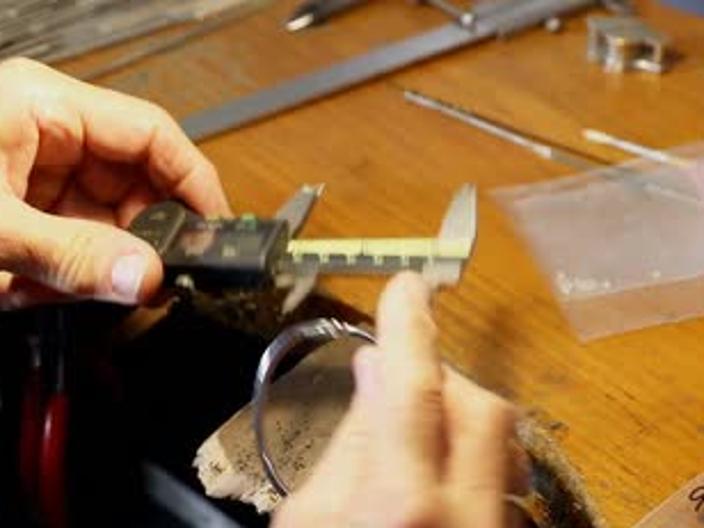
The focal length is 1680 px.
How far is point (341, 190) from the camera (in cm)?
81.5
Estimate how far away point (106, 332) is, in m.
0.86
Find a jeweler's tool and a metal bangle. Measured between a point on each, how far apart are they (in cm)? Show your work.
Jeweler's tool: at (296, 259), depth: about 73.0 cm
Metal bangle: at (275, 360), depth: about 66.5 cm
Gap in the image plane: about 4.5 cm
Depth gap = 73.0 - 66.5 = 6.5 cm
Distance = sqrt(gap in the image plane^2 + depth gap^2) = sqrt(4.5^2 + 6.5^2) = 7.9 cm
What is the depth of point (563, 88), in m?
0.90
